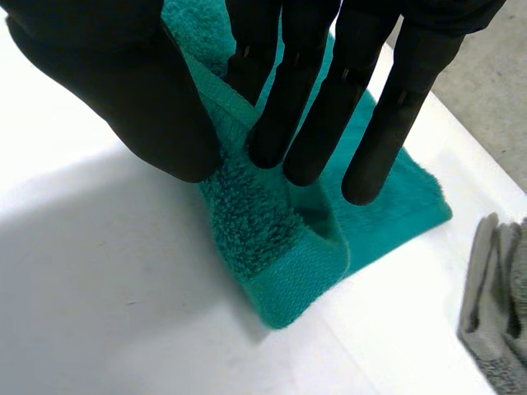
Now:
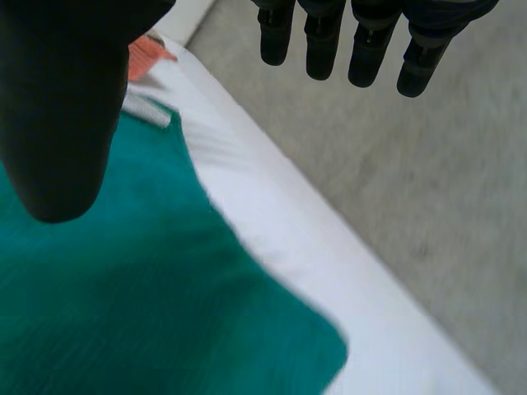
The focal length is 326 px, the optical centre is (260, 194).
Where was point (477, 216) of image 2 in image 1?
out of view
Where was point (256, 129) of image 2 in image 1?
out of view
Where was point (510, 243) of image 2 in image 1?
out of view
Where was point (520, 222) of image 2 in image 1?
out of view
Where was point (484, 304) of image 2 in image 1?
[516, 90]
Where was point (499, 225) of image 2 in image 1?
out of view
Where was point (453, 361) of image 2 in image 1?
[471, 147]
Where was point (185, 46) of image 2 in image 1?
out of view
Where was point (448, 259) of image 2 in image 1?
[483, 47]
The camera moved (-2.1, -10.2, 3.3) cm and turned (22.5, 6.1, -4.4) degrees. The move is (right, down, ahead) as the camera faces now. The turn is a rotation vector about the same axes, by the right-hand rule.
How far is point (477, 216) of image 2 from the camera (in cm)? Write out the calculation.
In image 1: out of view, so can't triangulate
Estimated depth ≈ 53.4 cm
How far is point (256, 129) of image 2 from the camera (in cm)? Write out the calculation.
In image 1: out of view, so can't triangulate
Estimated depth ≈ 73.3 cm
